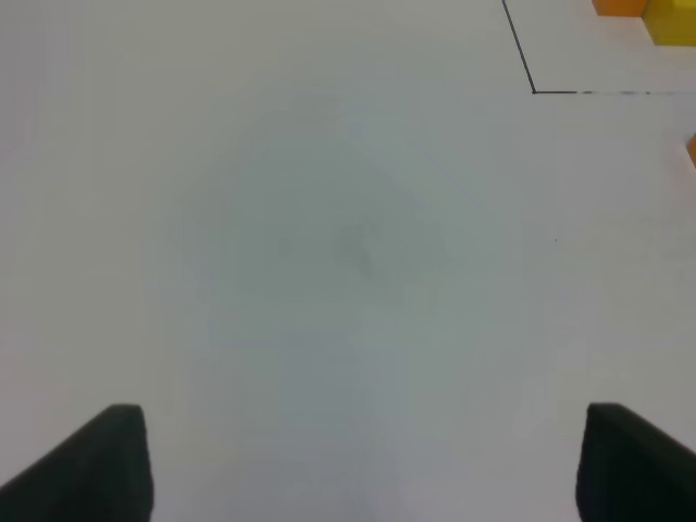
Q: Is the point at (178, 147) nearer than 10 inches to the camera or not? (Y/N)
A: N.
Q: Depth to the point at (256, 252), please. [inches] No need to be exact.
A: 14 inches.
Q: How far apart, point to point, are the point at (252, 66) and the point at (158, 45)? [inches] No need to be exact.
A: 3 inches.
